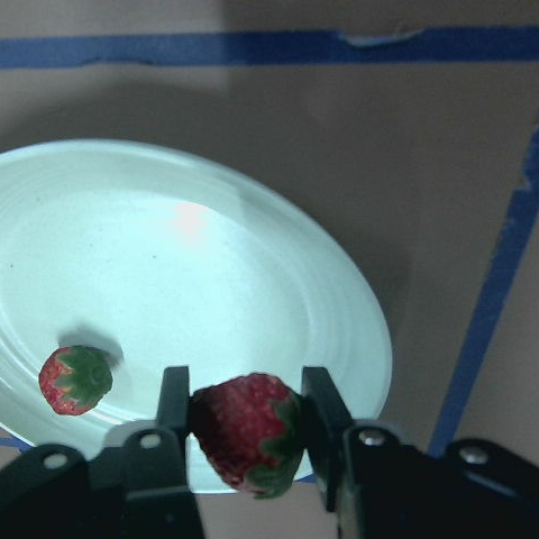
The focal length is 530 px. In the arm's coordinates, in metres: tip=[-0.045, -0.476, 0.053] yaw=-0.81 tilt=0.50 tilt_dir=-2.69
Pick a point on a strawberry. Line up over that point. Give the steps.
Strawberry: at (244, 420)
Going straight down, the gripper lands at: (247, 395)
Gap right in the image ~ 0.002 m
Gap up in the image ~ 0.018 m, after correcting for the viewing angle (in raw pixels, the point is below the landing spot)
Image right, in the arm's axes = (cos(yaw), sin(yaw)) = (cos(-0.81), sin(-0.81)) = (0.689, -0.724)
Image up, in the arm's axes = (-sin(yaw), cos(yaw)) = (0.724, 0.689)
Move = gap right * image right + gap up * image up = 0.002 * (0.689, -0.724) + 0.018 * (0.724, 0.689) = (0.014, 0.011) m
Target = tip + move = (-0.045, -0.476) + (0.014, 0.011) = (-0.031, -0.465) m
Distance to move = sqrt(0.014**2 + 0.011**2) = 0.018 m
Lined up before moving (within 0.02 m)? 0.018 < 0.02, so yes
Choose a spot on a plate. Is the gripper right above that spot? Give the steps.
Plate: at (147, 253)
Going straight down, the gripper lands at: (247, 395)
Gap right in the image ~ -0.046 m
Gap up in the image ~ 0.007 m
Image right, in the arm's axes = (cos(yaw), sin(yaw)) = (cos(-0.81), sin(-0.81)) = (0.689, -0.724)
Image up, in the arm's axes = (-sin(yaw), cos(yaw)) = (0.724, 0.689)
Move = gap right * image right + gap up * image up = -0.046 * (0.689, -0.724) + 0.007 * (0.724, 0.689) = (-0.027, 0.038) m
Target = tip + move = (-0.045, -0.476) + (-0.027, 0.038) = (-0.072, -0.438) m
Distance to move = sqrt((-0.027)**2 + 0.038**2) = 0.047 m
Lined up (within 0.02 m)? 0.047 >= 0.02, so no
